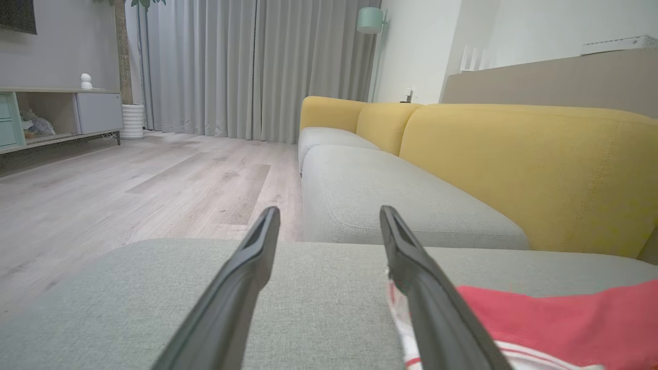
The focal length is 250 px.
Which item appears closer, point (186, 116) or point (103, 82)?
point (103, 82)

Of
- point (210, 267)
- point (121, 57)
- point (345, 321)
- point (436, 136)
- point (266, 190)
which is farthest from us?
point (121, 57)

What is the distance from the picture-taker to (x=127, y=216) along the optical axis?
3.708ft

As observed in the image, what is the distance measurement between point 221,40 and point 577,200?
146.26 inches

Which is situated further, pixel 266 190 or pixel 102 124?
pixel 102 124

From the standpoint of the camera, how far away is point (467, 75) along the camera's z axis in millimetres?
1507

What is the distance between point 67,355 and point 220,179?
5.538ft

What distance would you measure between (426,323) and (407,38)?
2.85 m

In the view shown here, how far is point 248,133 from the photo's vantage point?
3.49 meters

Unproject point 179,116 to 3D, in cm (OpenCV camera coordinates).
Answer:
(-197.6, -104.8, 328.9)

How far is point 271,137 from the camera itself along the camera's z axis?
11.674 feet

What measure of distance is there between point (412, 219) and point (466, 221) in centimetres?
15.2

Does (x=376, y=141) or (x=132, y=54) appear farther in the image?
(x=132, y=54)

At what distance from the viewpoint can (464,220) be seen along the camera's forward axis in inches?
24.88

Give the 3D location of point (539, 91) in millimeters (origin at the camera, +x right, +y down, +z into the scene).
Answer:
(894, -443, 1023)

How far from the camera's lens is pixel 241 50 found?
10.324 feet

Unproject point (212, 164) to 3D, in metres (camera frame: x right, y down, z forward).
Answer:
(-0.978, -0.265, 2.100)

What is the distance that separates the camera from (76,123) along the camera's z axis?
1.82 metres

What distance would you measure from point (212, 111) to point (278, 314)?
3.65 meters

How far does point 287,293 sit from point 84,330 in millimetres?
186

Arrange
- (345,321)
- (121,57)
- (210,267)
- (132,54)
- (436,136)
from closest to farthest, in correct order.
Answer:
(345,321), (210,267), (436,136), (121,57), (132,54)

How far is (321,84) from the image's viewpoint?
3.43m

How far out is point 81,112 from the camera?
6.031 feet
